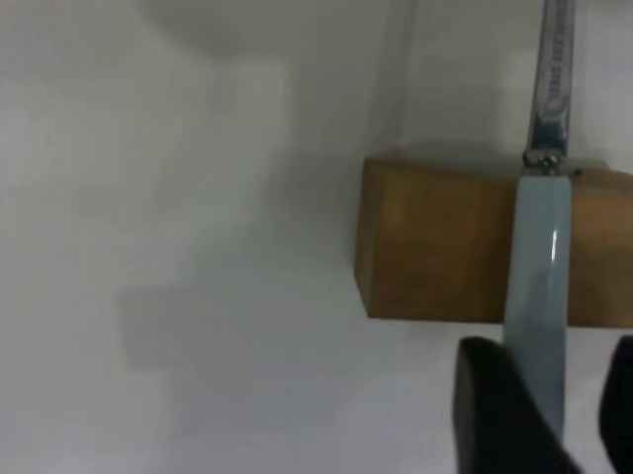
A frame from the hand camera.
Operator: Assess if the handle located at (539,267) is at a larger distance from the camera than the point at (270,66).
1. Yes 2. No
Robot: 2
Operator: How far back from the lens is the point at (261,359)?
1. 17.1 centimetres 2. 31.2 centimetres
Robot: 1
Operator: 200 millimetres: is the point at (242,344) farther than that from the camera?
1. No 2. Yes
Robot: 1
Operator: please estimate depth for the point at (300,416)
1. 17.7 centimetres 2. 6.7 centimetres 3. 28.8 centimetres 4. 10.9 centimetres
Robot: 1
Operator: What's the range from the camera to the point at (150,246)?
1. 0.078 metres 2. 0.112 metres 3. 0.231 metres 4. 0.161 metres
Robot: 4
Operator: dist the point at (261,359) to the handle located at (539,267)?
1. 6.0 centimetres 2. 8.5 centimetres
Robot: 2
